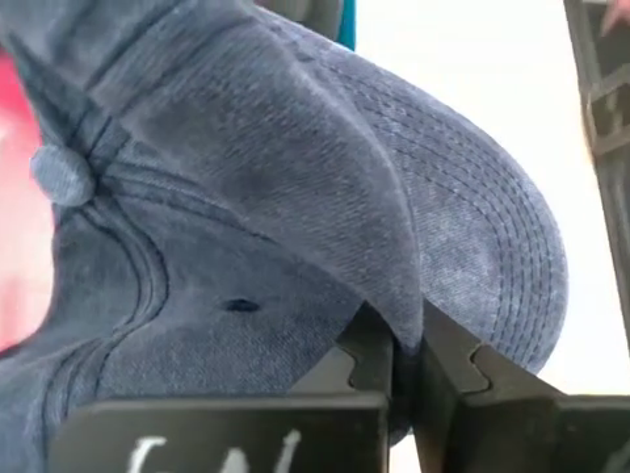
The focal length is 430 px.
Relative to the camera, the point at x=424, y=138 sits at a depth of 11.2 cm.
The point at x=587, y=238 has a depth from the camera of 30.2 cm.
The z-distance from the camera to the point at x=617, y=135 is 29.1 cm.
